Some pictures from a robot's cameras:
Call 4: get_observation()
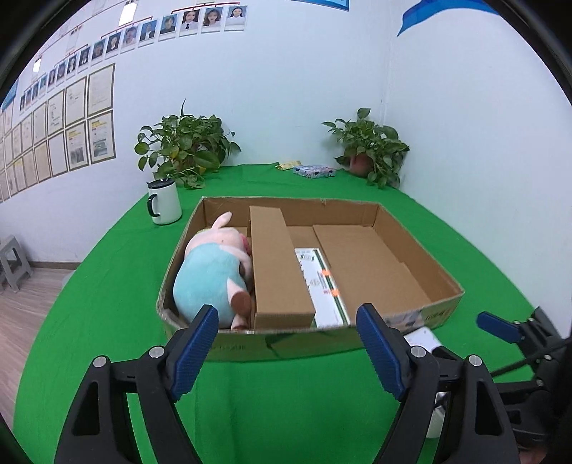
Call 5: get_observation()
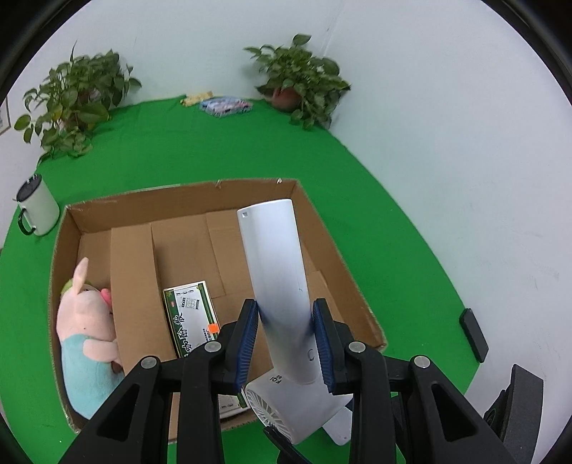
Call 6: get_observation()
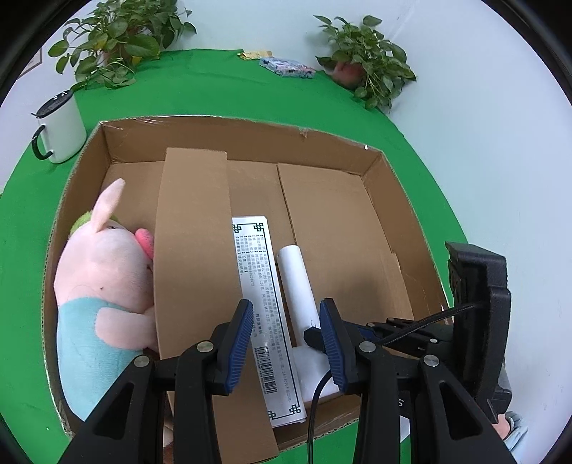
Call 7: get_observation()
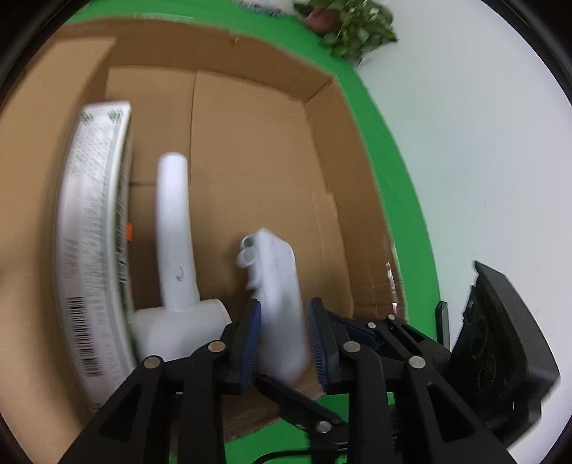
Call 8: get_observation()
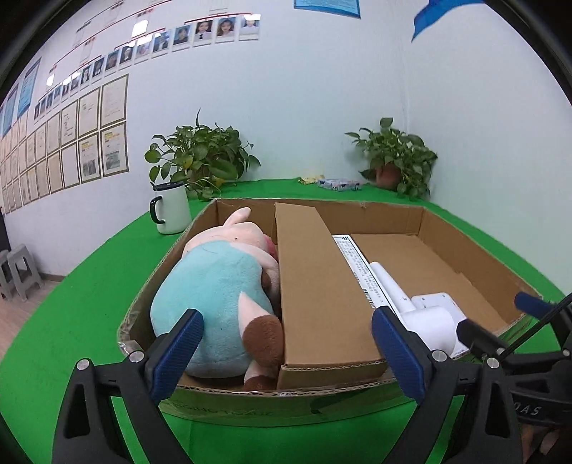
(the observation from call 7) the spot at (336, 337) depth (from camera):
3.4 in.
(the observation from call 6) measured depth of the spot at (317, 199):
13.0 in.
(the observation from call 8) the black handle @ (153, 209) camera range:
16.8 in.
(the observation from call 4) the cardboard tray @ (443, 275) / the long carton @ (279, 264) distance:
12.5 in.
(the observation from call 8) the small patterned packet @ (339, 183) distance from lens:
37.4 in.
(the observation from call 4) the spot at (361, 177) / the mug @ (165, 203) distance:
40.7 in.
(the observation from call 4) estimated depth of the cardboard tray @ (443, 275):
13.5 in.
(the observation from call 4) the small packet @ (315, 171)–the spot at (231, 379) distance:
38.8 in.
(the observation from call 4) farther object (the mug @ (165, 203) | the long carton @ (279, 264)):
The mug.
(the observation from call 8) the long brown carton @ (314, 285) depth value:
6.0 in.
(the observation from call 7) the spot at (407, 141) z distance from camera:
21.6 in.
